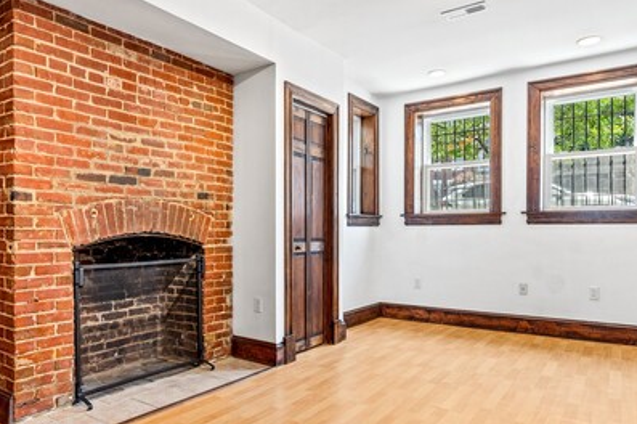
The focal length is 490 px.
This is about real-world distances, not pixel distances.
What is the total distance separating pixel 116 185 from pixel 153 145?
0.44m

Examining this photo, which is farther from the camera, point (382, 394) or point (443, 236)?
point (443, 236)

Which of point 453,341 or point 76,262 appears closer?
point 76,262

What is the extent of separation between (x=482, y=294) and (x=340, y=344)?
68.3 inches

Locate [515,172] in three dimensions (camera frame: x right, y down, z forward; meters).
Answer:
(1.96, -0.39, 5.14)

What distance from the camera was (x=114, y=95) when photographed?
9.91ft

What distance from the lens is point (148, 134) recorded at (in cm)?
326

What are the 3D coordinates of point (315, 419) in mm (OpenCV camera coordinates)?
(-23, 1144, 2643)

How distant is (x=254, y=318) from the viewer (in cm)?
380

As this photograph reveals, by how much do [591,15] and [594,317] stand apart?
2.62 m

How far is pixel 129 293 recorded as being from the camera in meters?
3.43

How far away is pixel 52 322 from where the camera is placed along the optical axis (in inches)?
101

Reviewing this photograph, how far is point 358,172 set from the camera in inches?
223

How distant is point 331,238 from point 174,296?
1487 mm

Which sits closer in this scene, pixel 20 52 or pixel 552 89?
pixel 20 52

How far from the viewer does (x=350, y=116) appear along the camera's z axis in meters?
5.45

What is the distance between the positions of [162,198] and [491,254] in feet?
11.4

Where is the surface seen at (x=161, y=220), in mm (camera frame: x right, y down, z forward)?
(-1099, 64, 3307)

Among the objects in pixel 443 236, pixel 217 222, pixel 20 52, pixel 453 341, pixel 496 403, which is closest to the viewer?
pixel 20 52

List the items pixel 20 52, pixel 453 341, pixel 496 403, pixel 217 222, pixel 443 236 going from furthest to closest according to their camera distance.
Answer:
1. pixel 443 236
2. pixel 453 341
3. pixel 217 222
4. pixel 496 403
5. pixel 20 52

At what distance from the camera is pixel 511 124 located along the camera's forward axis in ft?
17.0

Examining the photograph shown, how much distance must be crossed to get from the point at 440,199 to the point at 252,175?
260 centimetres

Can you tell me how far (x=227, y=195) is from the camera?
154 inches
